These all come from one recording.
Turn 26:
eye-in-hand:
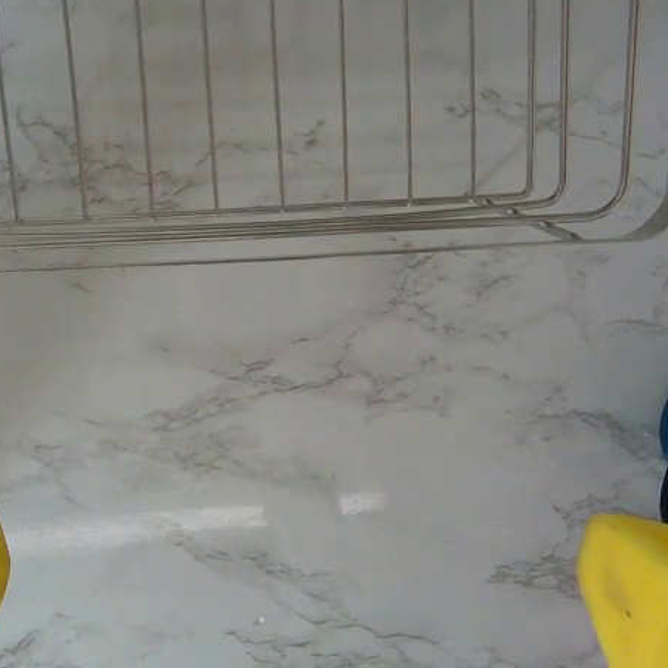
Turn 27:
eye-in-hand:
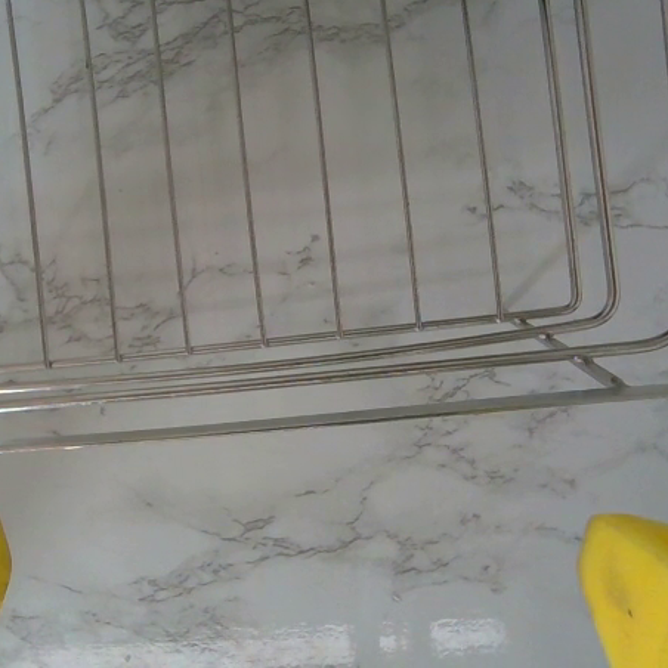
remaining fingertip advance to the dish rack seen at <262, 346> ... 15.3cm.
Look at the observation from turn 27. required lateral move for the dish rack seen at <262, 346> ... Left.
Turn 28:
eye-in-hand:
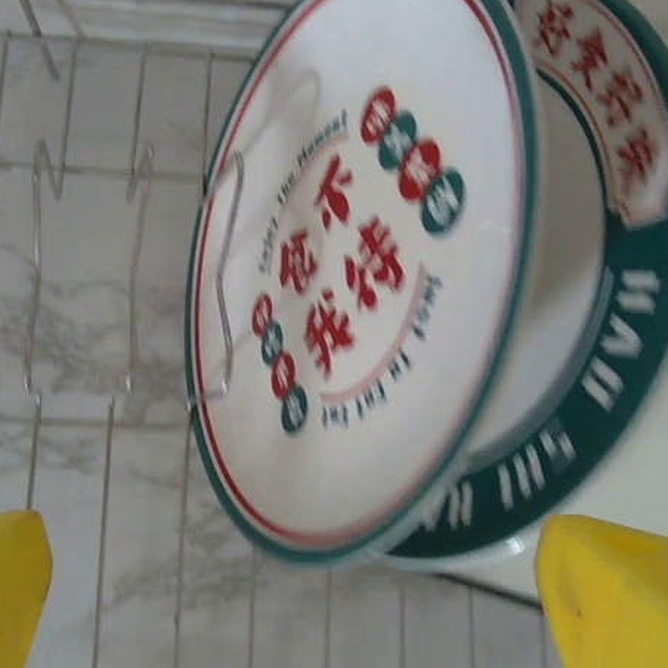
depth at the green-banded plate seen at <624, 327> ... 12.7cm.
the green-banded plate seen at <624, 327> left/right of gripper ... Right.
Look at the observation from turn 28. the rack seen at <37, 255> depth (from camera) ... 27.0cm.
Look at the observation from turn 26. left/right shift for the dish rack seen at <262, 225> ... Left 1.7cm.
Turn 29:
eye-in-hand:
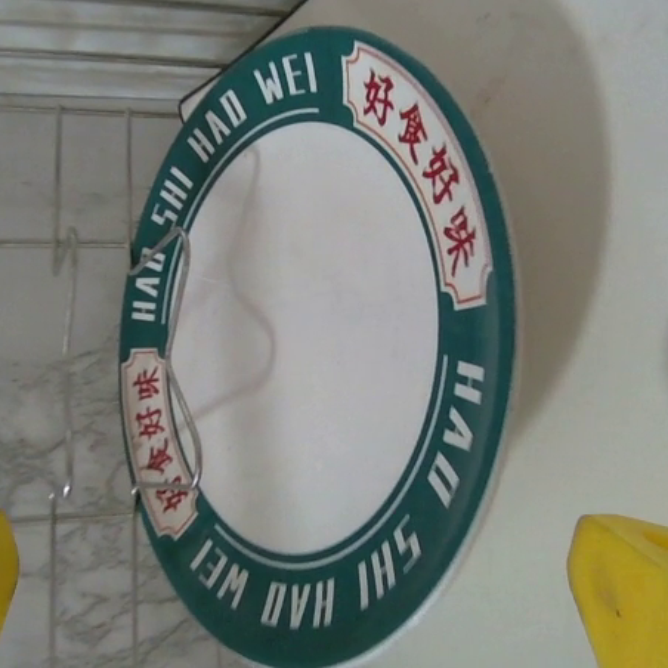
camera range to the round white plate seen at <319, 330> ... 17.2cm.
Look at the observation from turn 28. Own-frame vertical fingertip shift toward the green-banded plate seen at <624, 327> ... Up.
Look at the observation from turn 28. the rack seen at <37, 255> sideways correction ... Left 12.0cm.
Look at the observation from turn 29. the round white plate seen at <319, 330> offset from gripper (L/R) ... Right 0.7cm.
